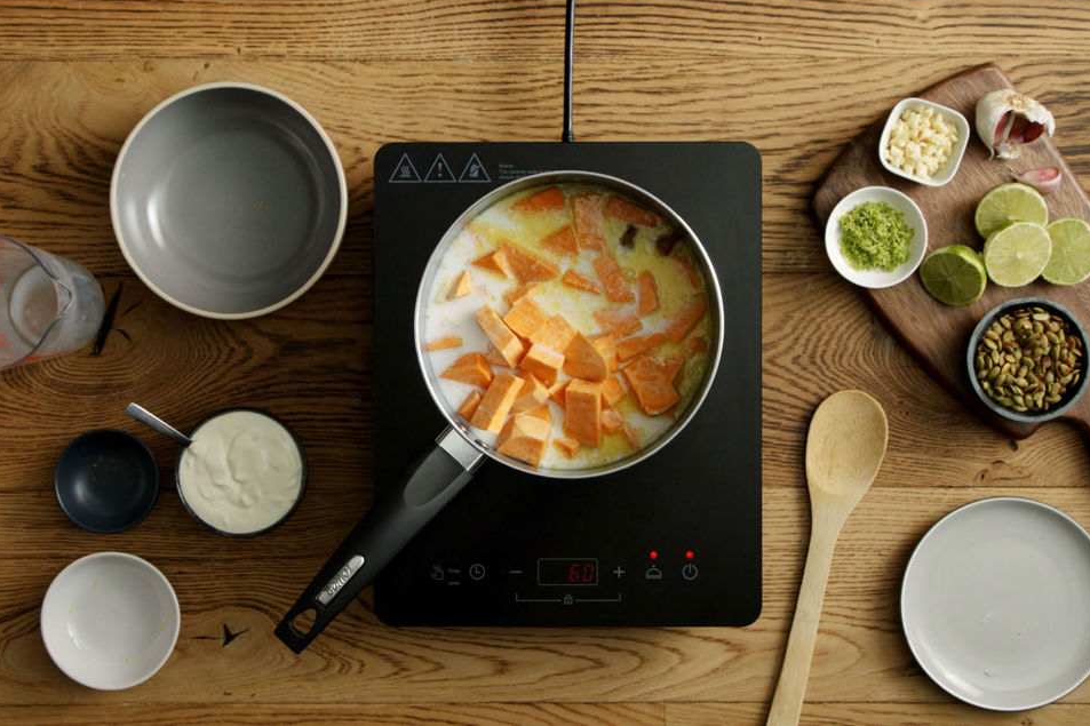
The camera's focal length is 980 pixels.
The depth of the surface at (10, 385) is 74 centimeters.
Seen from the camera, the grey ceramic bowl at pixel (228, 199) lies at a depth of 73 centimeters.
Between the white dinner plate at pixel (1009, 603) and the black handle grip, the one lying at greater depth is the white dinner plate.
